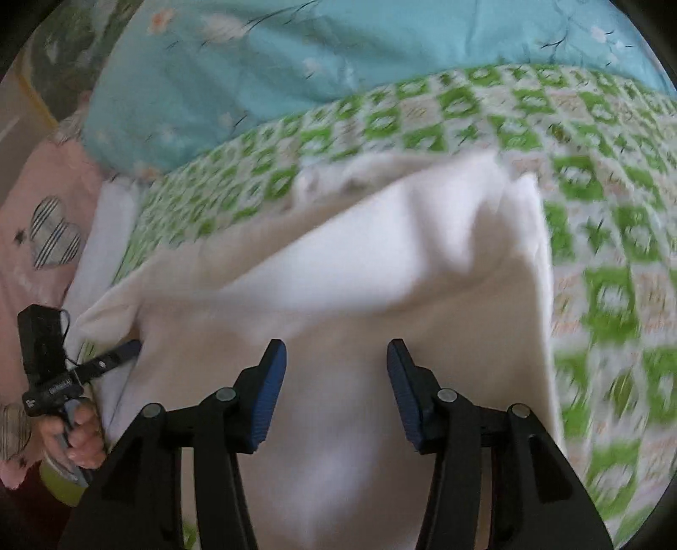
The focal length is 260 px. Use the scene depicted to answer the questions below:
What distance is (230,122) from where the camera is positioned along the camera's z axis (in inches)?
14.14

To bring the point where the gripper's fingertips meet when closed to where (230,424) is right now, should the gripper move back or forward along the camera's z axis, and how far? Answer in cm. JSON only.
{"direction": "back", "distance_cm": 6.4}

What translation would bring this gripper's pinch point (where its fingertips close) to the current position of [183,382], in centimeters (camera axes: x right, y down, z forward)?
(-13.4, 5.4, 5.7)

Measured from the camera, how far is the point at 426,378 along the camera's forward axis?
0.282 feet

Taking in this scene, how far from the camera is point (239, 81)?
284mm

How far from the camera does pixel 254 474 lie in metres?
0.113

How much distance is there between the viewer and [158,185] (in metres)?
0.487

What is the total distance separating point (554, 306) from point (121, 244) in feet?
2.512

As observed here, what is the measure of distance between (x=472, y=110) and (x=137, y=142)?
2.103 feet

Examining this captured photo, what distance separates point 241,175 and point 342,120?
160mm

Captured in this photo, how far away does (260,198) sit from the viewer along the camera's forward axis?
11.21 inches

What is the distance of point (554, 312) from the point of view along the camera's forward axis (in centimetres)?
10.2

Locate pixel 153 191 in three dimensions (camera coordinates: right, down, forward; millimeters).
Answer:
(-442, -214, 492)

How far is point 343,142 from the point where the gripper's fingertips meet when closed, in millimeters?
222

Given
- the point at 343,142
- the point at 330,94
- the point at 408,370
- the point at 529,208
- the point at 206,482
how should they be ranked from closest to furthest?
the point at 206,482 < the point at 408,370 < the point at 529,208 < the point at 343,142 < the point at 330,94

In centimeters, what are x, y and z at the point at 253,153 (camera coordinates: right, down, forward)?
(-11.7, -18.0, 33.0)

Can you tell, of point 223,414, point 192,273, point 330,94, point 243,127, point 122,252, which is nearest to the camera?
point 223,414

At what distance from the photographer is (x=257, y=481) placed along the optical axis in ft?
0.358

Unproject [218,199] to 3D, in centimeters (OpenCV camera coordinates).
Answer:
(-16.8, -11.5, 33.4)

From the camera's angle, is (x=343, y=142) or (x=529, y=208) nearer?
(x=529, y=208)

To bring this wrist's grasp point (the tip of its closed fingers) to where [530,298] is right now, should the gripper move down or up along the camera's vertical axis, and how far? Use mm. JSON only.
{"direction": "up", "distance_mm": 27}

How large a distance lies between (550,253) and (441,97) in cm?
19.0

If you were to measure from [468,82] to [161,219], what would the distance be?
1.794 ft

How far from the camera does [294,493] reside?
0.098 metres

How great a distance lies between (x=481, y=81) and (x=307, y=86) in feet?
0.736

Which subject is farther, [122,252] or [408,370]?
[122,252]
